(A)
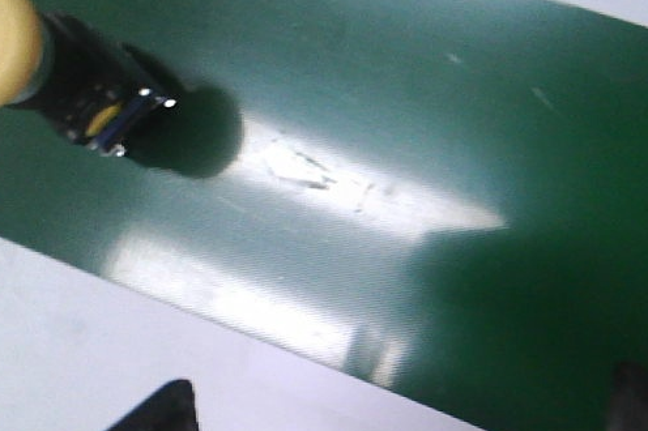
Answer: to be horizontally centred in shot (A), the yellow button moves right.
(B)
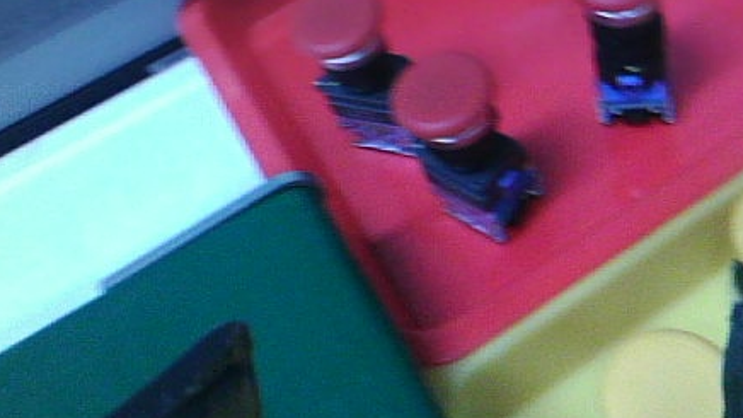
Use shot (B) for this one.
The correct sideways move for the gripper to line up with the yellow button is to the right.
